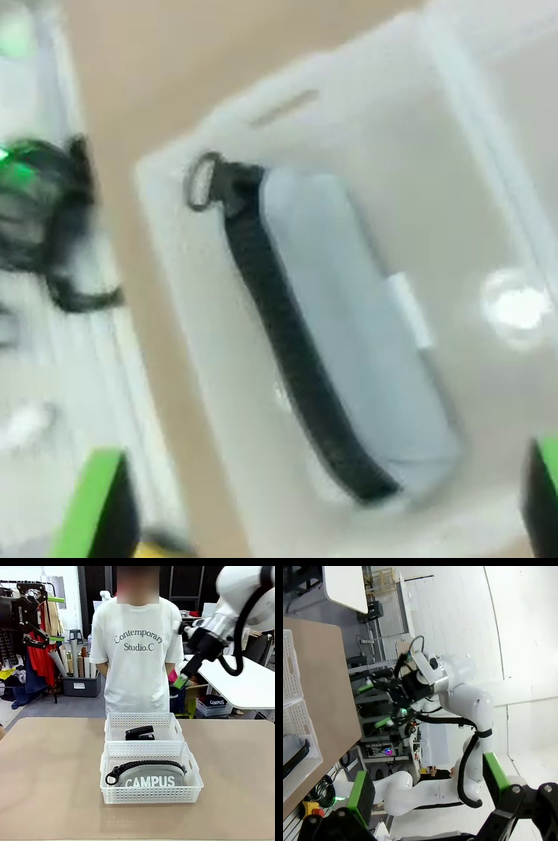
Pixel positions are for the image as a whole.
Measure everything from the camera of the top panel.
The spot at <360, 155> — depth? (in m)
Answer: 0.480 m
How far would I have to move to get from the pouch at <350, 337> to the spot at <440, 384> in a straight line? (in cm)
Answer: 6.4 cm
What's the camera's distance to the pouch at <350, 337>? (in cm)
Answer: 43.8 cm
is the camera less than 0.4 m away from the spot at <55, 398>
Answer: No
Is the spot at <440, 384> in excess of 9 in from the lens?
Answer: Yes
